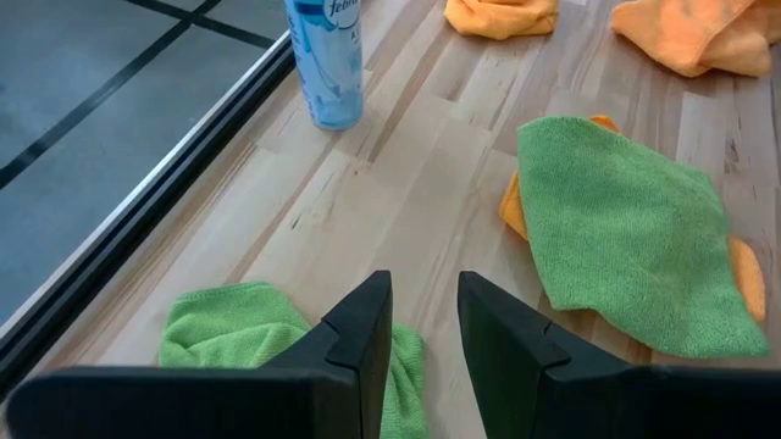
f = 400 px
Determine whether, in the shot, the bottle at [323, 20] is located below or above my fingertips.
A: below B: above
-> B
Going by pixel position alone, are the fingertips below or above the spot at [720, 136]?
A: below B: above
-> A
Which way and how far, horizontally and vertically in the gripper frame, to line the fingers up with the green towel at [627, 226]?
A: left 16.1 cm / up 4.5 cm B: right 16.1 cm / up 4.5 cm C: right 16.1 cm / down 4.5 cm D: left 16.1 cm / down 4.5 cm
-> C
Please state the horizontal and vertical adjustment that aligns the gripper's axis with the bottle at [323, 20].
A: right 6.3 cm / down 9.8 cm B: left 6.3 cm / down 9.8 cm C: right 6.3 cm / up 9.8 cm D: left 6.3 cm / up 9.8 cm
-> D
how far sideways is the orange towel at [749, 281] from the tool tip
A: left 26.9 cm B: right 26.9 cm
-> B
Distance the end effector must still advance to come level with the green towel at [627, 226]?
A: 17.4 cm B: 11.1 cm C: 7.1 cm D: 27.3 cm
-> A
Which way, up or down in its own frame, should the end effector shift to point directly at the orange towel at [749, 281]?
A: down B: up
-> A
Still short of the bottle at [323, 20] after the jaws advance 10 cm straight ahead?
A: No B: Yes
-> B
